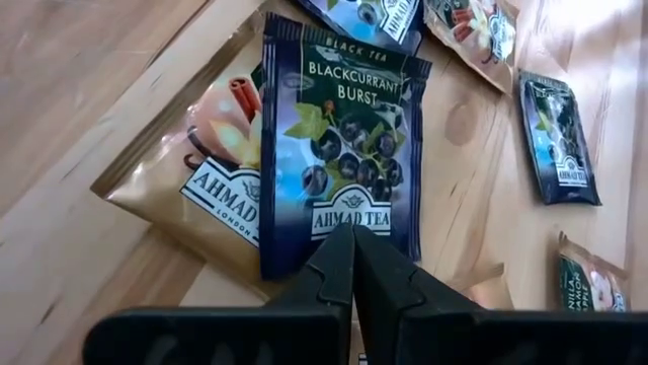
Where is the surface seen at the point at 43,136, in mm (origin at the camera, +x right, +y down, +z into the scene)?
(-61, -11, 70)

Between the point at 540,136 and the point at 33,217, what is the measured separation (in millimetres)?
193

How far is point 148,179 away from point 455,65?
0.129 m

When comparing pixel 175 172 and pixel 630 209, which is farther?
pixel 630 209

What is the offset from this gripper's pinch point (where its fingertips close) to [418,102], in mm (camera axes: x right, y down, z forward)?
(23, -49, 9)

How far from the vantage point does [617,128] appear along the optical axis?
0.205 meters

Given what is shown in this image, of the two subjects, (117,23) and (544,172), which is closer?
(117,23)

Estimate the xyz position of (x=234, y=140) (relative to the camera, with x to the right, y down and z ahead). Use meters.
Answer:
(-0.024, -0.012, 0.085)

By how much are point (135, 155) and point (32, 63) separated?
0.030 metres

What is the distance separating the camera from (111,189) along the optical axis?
0.074m

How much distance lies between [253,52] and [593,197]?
181 mm

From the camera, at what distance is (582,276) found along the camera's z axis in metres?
0.151

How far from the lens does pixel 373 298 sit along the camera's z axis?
0.076 m

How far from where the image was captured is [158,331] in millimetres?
34

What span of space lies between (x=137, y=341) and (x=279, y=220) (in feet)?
0.174

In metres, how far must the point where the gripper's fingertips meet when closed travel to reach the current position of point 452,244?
0.036

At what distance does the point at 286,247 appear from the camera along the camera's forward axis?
0.283 ft

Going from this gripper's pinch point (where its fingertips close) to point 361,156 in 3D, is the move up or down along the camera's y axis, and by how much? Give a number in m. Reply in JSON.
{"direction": "up", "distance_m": 0.028}

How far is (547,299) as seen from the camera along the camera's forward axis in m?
0.138

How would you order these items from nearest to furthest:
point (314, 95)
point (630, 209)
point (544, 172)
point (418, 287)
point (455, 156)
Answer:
point (418, 287)
point (314, 95)
point (455, 156)
point (544, 172)
point (630, 209)

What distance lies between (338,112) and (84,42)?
0.066 meters

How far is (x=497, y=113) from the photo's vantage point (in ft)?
0.495

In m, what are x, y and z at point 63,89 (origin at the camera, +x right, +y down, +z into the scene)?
(-0.059, -0.022, 0.073)

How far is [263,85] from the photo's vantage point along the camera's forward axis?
0.091 meters

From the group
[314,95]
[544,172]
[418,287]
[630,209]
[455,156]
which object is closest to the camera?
[418,287]

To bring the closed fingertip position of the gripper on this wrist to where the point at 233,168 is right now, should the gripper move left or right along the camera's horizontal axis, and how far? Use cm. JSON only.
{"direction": "left", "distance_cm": 3.4}

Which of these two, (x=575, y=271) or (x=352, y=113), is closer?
(x=352, y=113)
